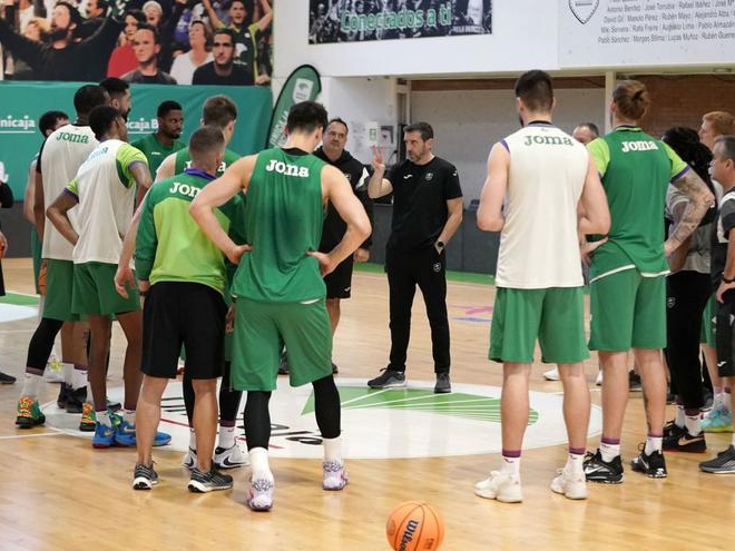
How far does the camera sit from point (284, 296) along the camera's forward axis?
1178 centimetres

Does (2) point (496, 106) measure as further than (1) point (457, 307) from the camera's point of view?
Yes

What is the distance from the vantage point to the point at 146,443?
40.9 feet

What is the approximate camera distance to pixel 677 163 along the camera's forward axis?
1311 centimetres

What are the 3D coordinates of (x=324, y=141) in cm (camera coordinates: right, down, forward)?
(-30, -94, 1841)

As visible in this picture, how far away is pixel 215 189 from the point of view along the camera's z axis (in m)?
11.7

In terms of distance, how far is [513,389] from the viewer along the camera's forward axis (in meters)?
12.2

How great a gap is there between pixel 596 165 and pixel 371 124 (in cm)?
2924

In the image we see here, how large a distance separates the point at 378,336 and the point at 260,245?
39.3 feet

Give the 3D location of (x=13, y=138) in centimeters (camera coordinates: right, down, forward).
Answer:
(-520, -201, 3842)

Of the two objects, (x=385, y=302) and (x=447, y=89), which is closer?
(x=385, y=302)

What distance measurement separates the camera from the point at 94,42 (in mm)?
41923

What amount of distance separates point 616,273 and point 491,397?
5.05m

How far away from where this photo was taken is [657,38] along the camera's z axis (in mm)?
32812

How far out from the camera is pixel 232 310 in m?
12.5

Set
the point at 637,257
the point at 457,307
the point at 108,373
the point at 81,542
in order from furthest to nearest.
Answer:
the point at 457,307, the point at 108,373, the point at 637,257, the point at 81,542

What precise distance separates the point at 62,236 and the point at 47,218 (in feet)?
1.52

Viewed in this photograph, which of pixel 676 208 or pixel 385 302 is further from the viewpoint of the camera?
pixel 385 302

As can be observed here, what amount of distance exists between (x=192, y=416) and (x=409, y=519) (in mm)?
2935

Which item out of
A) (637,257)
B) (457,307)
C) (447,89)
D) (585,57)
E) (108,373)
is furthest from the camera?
(447,89)

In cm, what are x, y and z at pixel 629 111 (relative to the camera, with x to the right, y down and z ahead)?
(130, -81, 1290)

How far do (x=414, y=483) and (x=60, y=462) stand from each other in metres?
1.94

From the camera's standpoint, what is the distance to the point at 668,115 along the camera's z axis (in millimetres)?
37106
